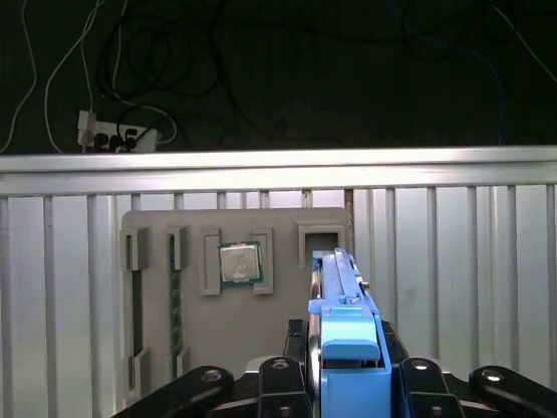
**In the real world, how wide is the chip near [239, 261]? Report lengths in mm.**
33 millimeters.

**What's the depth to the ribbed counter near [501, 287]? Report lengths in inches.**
15.0 inches.

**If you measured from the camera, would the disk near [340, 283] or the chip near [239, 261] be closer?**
The disk.

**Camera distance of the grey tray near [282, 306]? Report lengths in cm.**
36.2 centimeters.

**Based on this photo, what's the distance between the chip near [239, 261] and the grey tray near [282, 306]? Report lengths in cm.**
5.9 centimeters.

